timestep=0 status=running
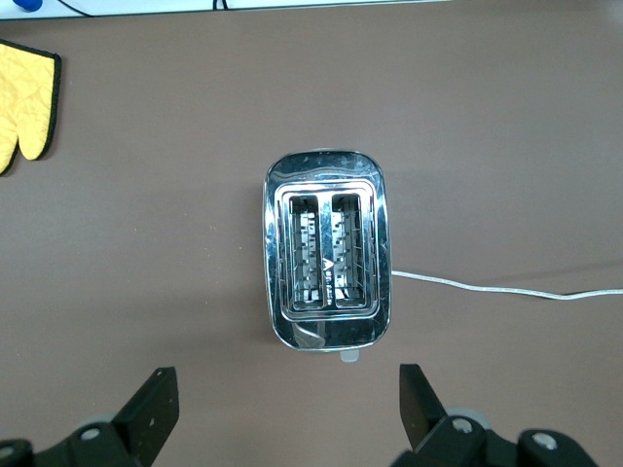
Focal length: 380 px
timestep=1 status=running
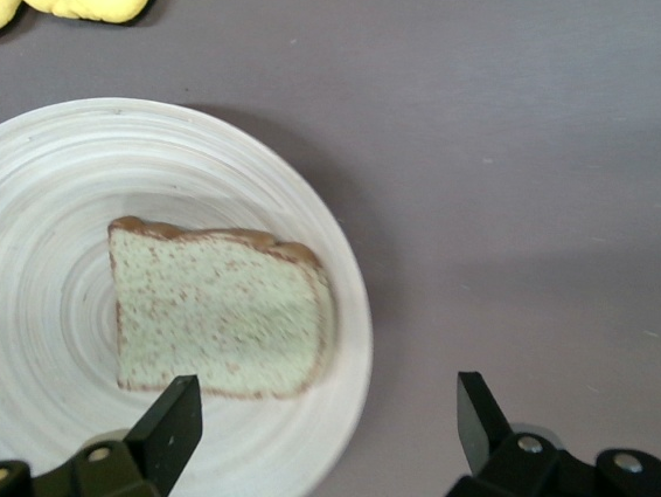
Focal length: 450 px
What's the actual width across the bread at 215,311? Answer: Around 5.5 inches
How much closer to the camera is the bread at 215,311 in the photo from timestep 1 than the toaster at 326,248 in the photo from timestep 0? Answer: 7.1 inches
